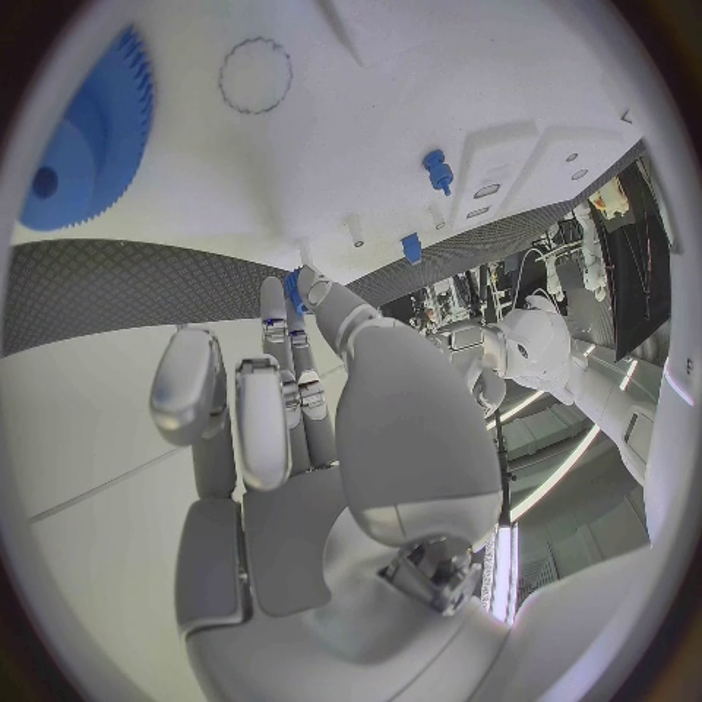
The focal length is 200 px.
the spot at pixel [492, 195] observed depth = 0.13 metres
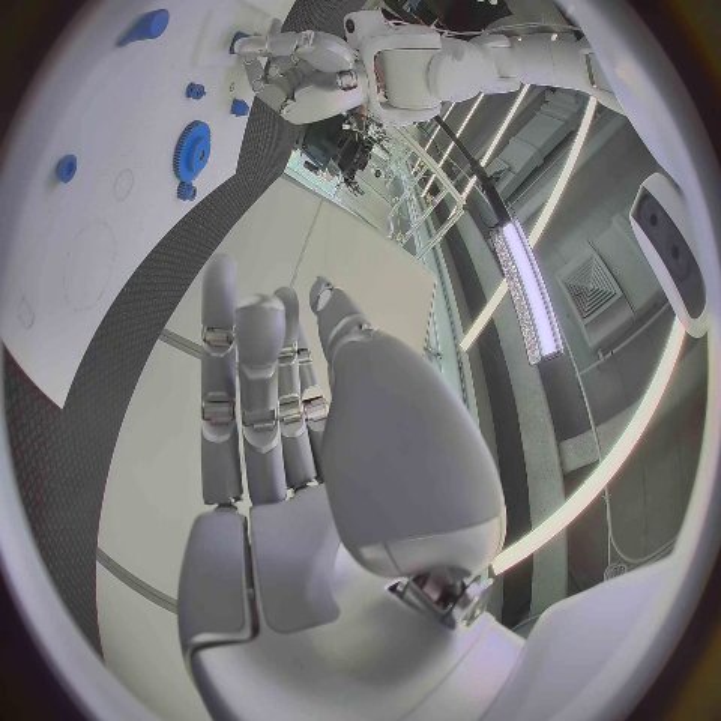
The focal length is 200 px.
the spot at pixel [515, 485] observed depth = 1.43 metres
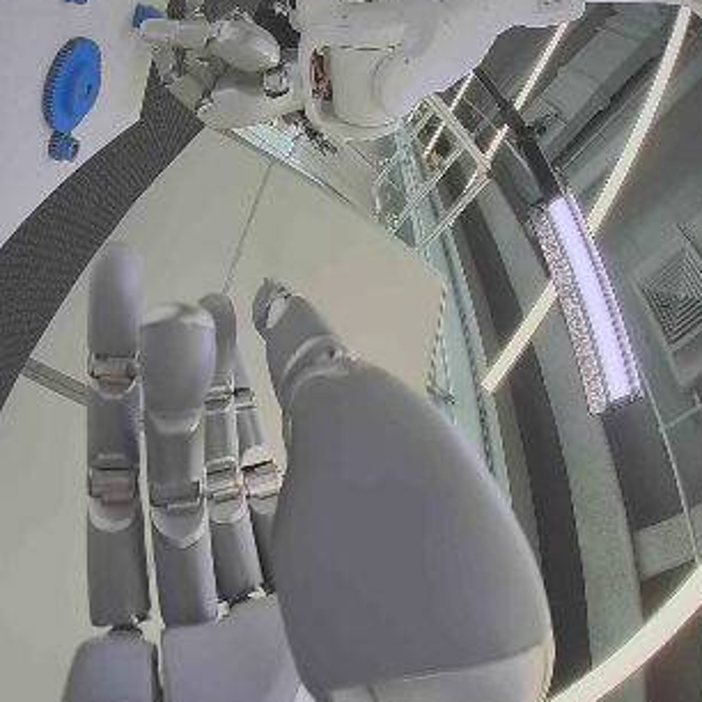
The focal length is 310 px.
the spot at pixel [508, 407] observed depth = 2.20 metres
